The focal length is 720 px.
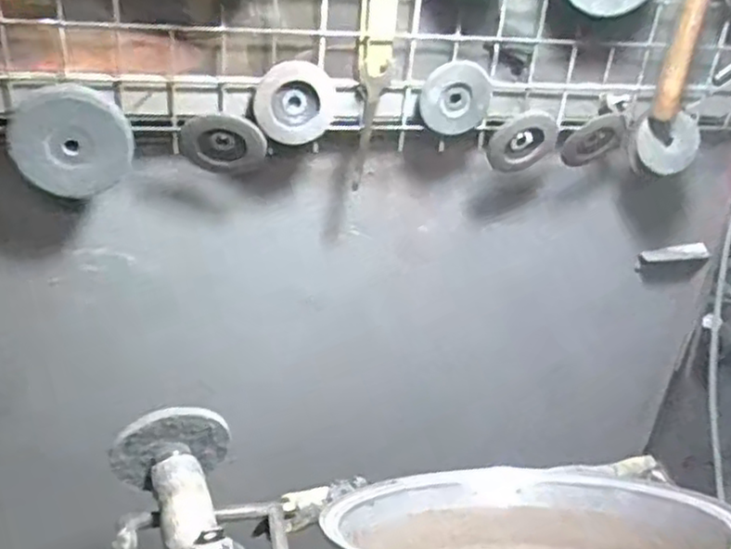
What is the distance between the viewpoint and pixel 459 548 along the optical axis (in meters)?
0.891

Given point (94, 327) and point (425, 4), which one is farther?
point (94, 327)

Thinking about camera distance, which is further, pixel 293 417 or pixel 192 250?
pixel 293 417

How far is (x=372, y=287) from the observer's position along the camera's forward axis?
3.415 feet

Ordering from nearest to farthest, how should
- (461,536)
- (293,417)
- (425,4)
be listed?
(425,4), (461,536), (293,417)

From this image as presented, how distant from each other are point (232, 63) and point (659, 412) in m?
0.855

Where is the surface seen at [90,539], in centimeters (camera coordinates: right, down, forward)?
(-40.8, 39.2, 106.5)

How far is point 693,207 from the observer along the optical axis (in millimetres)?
1010

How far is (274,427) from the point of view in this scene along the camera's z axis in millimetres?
1123

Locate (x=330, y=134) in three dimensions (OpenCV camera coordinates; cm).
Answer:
(-4.1, -16.4, 83.9)

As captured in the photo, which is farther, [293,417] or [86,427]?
[293,417]

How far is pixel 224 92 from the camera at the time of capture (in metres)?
0.787

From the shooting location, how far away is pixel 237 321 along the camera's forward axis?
1038mm

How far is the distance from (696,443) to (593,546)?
15.22 inches

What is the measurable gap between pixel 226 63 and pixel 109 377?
1.572 feet

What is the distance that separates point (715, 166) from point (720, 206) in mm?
83

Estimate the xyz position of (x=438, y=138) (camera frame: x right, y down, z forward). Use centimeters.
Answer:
(8.9, -16.6, 87.7)

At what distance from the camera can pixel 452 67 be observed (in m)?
0.832

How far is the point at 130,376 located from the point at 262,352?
0.626ft

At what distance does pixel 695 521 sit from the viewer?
0.772 meters

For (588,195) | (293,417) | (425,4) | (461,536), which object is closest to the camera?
(425,4)

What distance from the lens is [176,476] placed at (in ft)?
2.746

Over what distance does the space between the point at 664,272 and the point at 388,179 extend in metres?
0.464
